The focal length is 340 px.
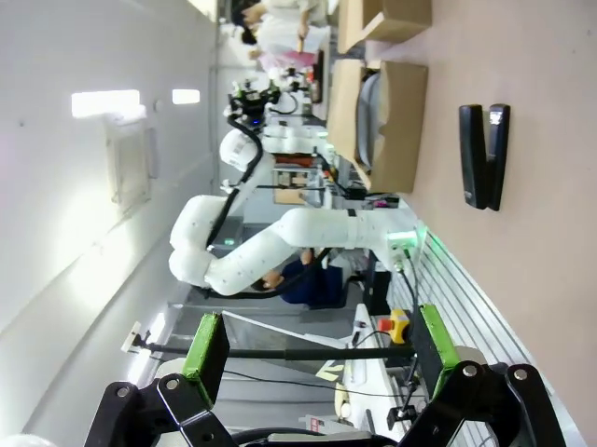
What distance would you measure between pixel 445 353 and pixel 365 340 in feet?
3.321

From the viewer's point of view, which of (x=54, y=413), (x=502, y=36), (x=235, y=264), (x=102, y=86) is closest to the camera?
(x=502, y=36)

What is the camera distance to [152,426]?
0.288 ft

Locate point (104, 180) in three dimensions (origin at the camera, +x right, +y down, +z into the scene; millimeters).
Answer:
(-1526, -403, 2368)

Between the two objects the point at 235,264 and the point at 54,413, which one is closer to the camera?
the point at 235,264

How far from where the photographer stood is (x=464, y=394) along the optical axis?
0.082m

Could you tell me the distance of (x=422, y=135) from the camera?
1.846ft

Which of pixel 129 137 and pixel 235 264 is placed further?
pixel 129 137

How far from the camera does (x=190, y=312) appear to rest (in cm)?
404.6

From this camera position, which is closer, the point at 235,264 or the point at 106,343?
the point at 235,264

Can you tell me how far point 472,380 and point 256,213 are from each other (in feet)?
17.786

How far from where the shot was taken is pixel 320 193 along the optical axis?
9.303 feet

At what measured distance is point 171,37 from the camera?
3.321 metres

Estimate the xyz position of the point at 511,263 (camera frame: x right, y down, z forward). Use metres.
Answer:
(0.224, 0.034, 0.308)

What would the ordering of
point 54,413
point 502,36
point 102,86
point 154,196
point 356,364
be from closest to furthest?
point 502,36 < point 356,364 < point 54,413 < point 102,86 < point 154,196

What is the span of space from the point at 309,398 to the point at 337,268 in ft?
4.434

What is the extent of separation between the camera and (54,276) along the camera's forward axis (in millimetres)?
1757

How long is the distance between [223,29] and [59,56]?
12.363ft

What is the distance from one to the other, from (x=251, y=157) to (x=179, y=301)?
3.558 m

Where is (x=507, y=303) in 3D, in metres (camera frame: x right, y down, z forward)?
(0.224, 0.077, 0.310)

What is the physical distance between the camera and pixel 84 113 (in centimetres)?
200.0

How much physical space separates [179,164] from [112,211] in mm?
1660

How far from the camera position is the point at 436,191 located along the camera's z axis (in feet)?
1.675
